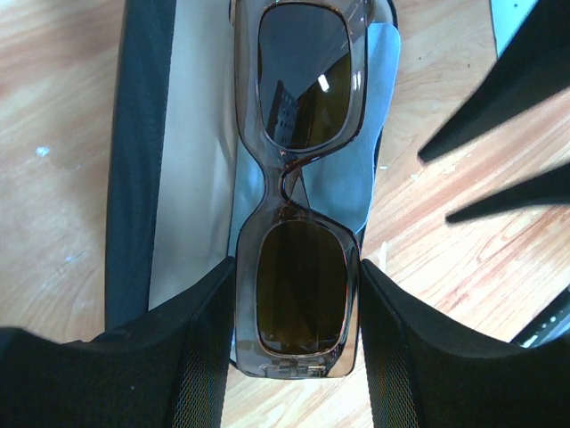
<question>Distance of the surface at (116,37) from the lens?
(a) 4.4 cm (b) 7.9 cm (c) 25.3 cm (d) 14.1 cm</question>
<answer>(d)</answer>
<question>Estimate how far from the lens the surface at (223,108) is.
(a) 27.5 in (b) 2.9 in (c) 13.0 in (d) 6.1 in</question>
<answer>(d)</answer>
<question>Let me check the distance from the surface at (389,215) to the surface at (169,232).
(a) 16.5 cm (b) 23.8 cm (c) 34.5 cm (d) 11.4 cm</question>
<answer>(d)</answer>
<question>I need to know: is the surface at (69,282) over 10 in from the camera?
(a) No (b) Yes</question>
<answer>(a)</answer>
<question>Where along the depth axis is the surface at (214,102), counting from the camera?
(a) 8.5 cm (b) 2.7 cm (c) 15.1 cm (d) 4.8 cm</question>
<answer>(c)</answer>
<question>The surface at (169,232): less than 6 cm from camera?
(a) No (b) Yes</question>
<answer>(a)</answer>
